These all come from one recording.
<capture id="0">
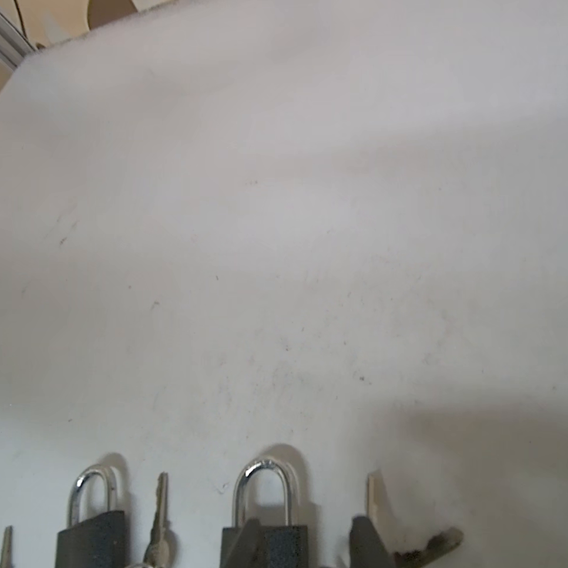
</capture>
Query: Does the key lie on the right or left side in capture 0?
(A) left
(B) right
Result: A
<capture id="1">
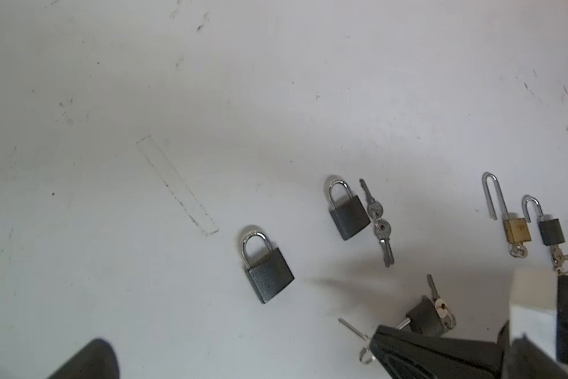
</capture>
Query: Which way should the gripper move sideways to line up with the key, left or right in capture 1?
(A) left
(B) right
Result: B
